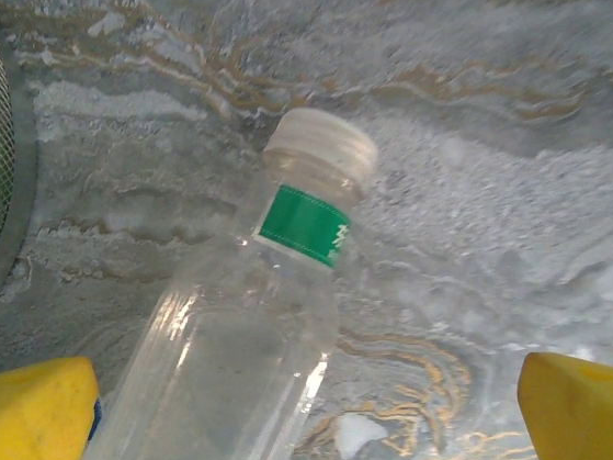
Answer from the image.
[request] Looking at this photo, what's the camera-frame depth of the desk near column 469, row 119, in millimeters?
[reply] 187 mm
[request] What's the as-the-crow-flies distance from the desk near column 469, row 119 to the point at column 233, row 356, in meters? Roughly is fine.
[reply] 0.14 m
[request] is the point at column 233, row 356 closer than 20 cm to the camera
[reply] yep
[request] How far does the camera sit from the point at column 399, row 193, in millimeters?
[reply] 185 mm
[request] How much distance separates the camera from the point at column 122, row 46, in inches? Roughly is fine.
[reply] 7 in
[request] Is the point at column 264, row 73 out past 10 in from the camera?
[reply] nope
